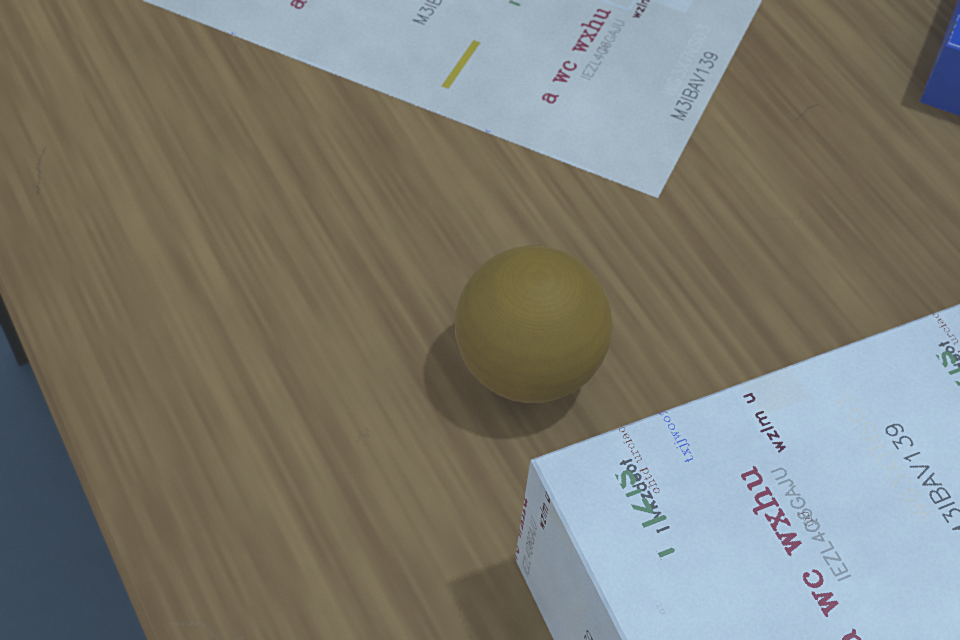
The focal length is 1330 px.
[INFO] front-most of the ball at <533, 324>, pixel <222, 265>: The ball at <533, 324>.
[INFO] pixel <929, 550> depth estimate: 29.2 centimeters.
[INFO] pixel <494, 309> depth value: 34.4 centimeters.
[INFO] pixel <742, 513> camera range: 29.5 centimeters.
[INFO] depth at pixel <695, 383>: 37.9 centimeters.
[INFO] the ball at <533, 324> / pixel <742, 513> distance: 7.6 centimeters.
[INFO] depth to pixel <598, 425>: 37.0 centimeters.
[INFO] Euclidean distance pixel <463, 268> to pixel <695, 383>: 7.7 centimeters.
